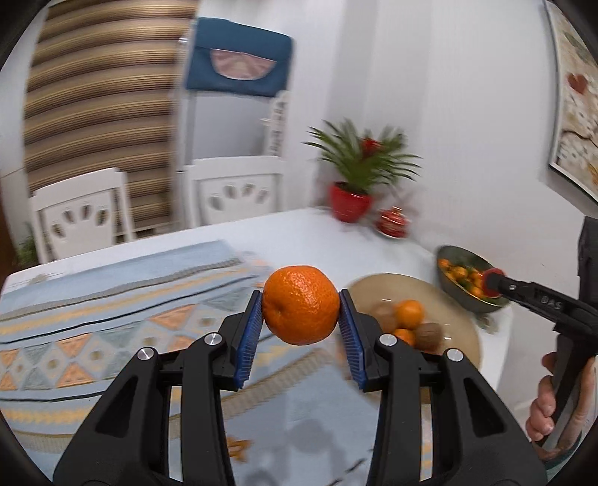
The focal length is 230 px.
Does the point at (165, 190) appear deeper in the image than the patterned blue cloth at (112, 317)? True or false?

true

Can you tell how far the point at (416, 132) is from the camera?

64.0cm

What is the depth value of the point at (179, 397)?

21.3cm

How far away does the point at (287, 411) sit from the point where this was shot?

23.0cm

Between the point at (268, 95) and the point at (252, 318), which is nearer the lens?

the point at (252, 318)

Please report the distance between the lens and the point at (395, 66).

60.4cm

